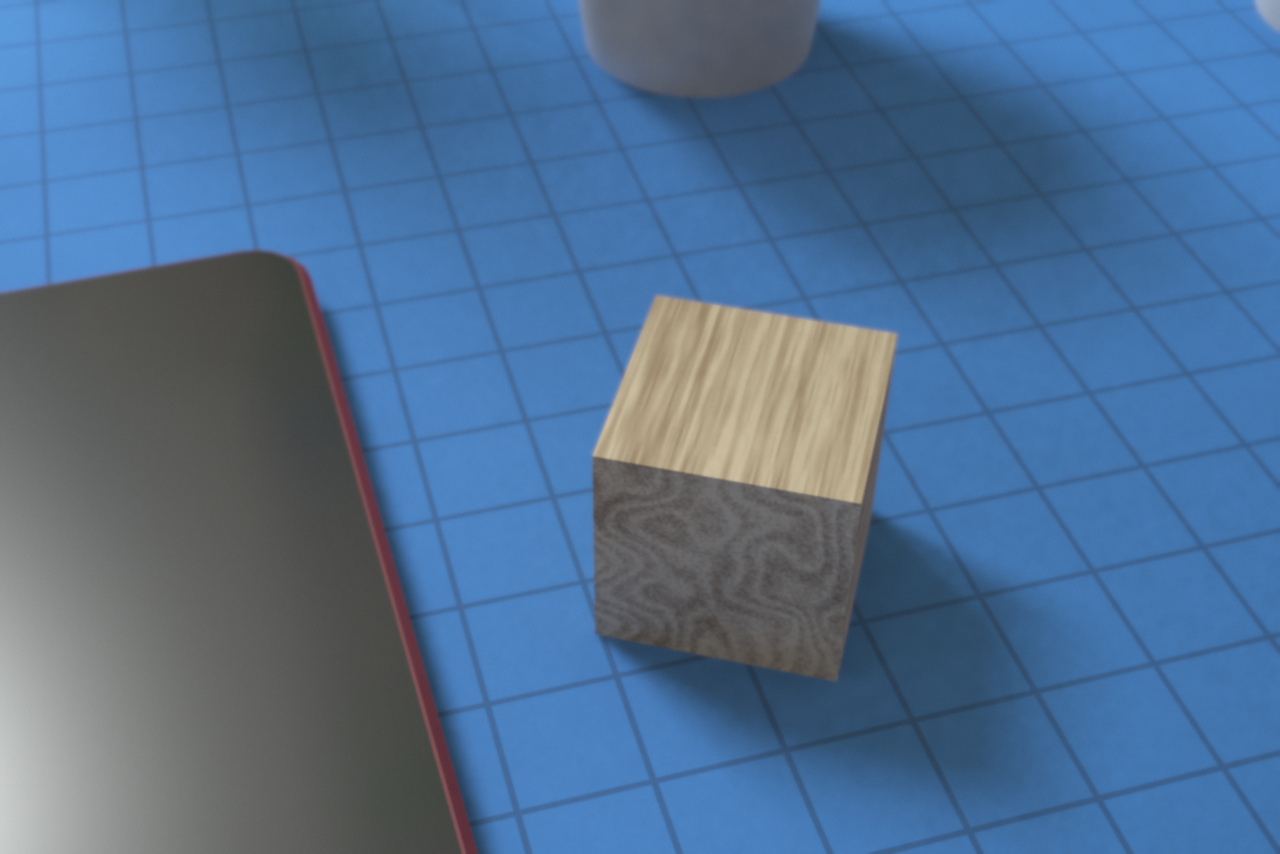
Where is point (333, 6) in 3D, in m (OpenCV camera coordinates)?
(-0.069, -0.094, 0.374)

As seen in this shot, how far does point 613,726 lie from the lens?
226 millimetres

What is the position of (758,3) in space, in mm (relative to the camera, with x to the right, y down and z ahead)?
(24, -84, 332)

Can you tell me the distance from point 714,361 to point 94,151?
161 mm

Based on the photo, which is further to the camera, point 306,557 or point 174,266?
point 174,266

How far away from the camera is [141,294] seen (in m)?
0.28

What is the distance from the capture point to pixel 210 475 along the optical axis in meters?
0.25

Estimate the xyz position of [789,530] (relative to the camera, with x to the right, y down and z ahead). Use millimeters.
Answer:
(19, 13, 215)

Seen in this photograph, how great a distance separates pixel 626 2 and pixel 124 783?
0.19m

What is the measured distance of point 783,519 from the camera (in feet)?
0.70

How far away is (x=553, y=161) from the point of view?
32.8 cm

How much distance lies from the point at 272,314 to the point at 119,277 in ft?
0.10

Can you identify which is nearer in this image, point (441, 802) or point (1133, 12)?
point (441, 802)

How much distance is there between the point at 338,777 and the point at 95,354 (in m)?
0.10

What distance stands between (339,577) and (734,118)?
148 mm

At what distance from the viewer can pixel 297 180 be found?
323mm

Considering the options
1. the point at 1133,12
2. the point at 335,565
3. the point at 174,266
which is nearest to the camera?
the point at 335,565

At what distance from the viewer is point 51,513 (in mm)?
244

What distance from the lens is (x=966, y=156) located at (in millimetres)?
331

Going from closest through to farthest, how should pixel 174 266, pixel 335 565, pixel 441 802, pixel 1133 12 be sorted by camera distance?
pixel 441 802 < pixel 335 565 < pixel 174 266 < pixel 1133 12

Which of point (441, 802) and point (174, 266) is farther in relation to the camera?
point (174, 266)

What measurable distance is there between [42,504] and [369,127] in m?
0.12

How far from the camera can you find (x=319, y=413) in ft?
0.85
